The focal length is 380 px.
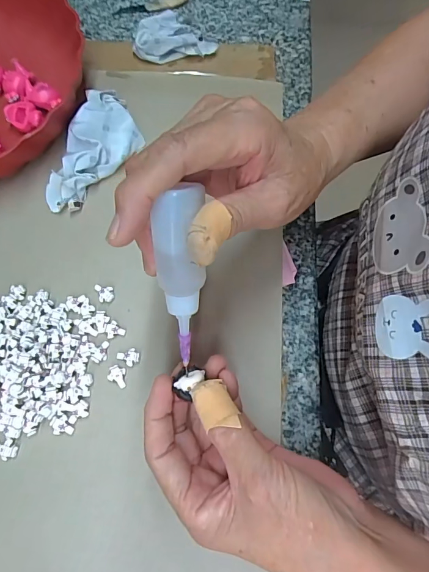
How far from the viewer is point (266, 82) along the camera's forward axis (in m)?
0.381

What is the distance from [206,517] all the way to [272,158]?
7.02 inches

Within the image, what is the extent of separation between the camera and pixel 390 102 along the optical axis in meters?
0.264

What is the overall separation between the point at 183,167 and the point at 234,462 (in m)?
0.140

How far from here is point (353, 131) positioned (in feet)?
0.793

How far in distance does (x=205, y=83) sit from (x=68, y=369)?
0.986 feet

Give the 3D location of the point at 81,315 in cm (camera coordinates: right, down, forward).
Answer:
(-10.1, 2.2, 29.0)

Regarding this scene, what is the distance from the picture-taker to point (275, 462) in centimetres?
18.6

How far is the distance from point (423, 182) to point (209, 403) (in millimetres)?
154

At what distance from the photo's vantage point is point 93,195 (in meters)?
0.327

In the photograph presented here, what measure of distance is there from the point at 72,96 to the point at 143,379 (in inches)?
9.85

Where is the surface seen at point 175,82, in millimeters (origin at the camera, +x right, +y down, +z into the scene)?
(-39, -204, 380)

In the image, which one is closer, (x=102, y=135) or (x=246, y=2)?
(x=102, y=135)

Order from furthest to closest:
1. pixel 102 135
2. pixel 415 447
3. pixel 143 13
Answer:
pixel 143 13
pixel 102 135
pixel 415 447

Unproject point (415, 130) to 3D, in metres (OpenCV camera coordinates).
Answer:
(0.111, -0.086, 0.210)

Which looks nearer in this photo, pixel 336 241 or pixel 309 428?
pixel 309 428

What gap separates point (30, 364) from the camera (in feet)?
0.858

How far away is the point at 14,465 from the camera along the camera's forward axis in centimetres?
25.6

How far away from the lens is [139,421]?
0.880 feet

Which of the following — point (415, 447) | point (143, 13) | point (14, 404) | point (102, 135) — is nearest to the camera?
point (415, 447)

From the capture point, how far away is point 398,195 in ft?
0.672

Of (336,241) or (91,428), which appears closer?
(91,428)

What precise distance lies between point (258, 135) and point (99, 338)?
0.190m
